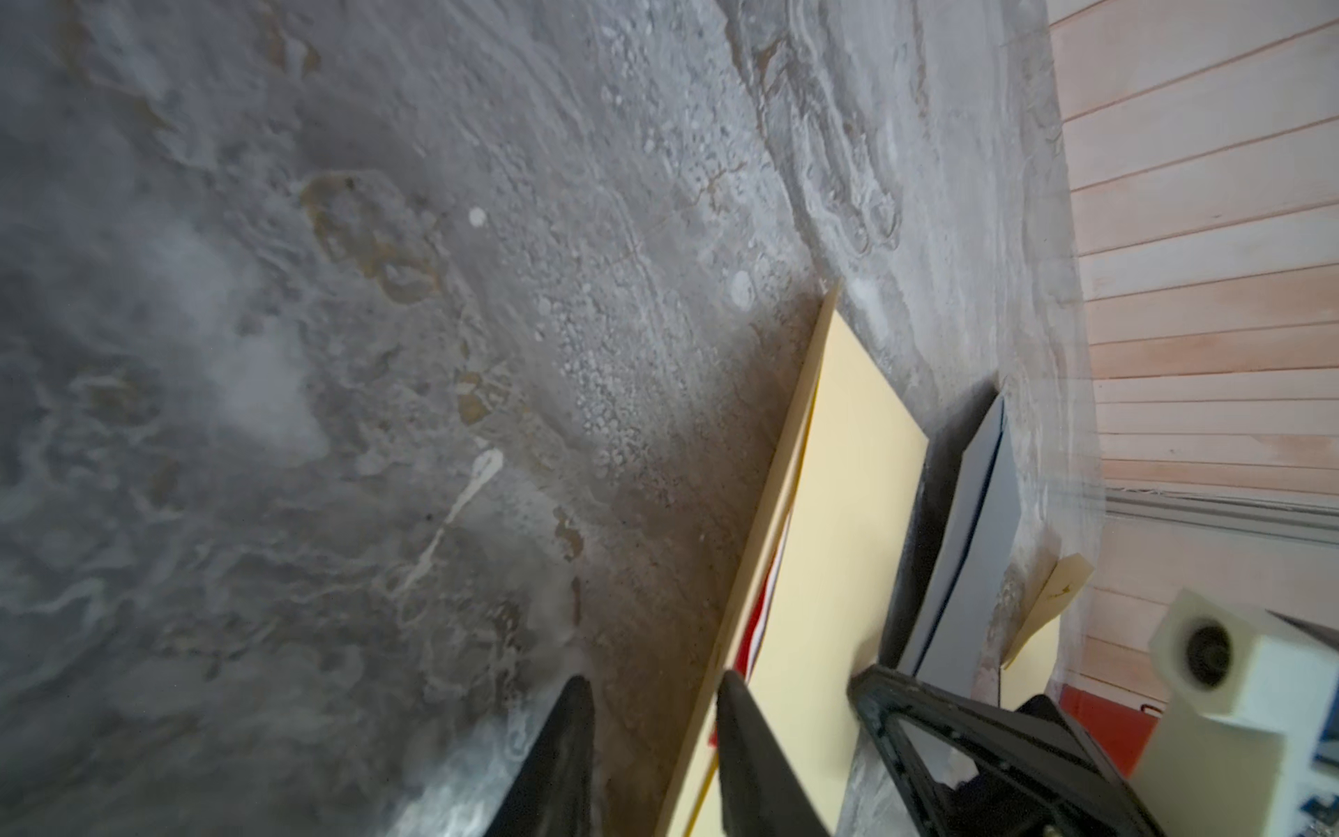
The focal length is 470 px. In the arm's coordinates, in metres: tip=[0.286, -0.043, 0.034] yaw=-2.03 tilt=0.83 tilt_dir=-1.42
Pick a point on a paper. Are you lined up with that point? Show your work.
Paper: pixel (848, 466)
Spot straight below the gripper: (603, 656)
Error right in the image ~ 0.105 m
Error up in the image ~ 0.034 m
Image right, in the arm's axes = (cos(yaw), sin(yaw)) = (cos(-2.03), sin(-2.03)) = (-0.443, -0.896)
Image up, in the arm's axes = (-sin(yaw), cos(yaw)) = (0.896, -0.443)
Move = error right * image right + error up * image up = 0.105 * (-0.443, -0.896) + 0.034 * (0.896, -0.443) = (-0.016, -0.109) m
New position = tip + move = (0.286, -0.043) + (-0.016, -0.109) = (0.270, -0.152) m
Length of the move = sqrt((-0.016)**2 + (-0.109)**2) = 0.110 m
Lined up (within 0.02 m)? 0.110 >= 0.02, so no
